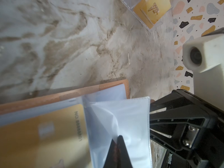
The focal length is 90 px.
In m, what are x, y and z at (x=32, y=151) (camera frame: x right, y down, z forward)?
(-0.052, 0.041, 0.063)

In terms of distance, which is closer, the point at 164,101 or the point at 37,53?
the point at 37,53

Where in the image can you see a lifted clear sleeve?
(129,116)

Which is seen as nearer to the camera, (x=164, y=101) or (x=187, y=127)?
(x=187, y=127)

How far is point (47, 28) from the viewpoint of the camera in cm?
7.9

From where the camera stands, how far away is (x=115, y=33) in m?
0.141

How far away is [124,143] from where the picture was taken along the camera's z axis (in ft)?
0.264

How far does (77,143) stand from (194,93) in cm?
17.4

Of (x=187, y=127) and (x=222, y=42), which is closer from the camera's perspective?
(x=222, y=42)

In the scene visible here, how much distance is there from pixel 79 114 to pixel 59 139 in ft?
0.073

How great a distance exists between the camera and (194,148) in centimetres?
10.6

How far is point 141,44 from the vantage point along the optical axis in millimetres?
208

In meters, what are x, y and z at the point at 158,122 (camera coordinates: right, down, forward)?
(0.058, 0.044, 0.111)

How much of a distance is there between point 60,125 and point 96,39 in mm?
92

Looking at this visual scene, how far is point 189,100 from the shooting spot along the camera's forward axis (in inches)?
4.74

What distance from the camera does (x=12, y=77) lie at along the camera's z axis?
0.064 m

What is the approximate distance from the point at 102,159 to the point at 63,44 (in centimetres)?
11.8

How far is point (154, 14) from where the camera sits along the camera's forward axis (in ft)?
0.672
